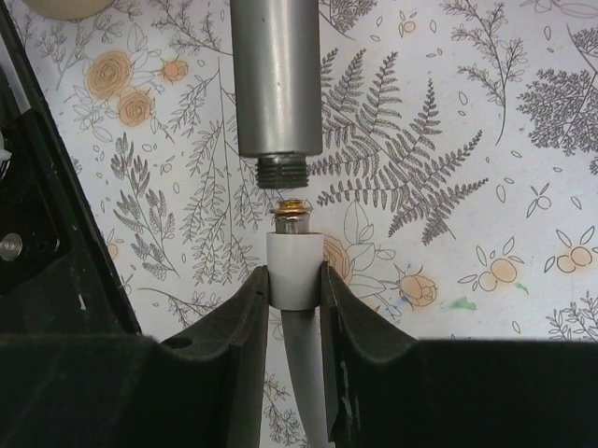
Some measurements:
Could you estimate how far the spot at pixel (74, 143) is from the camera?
Approx. 26.8 cm
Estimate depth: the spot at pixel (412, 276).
Approx. 19.7 cm
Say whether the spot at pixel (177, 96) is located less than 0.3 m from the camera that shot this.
Yep
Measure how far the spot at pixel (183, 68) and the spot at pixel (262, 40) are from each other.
Approx. 16.1 cm
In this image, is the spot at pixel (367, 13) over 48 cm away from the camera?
Nope
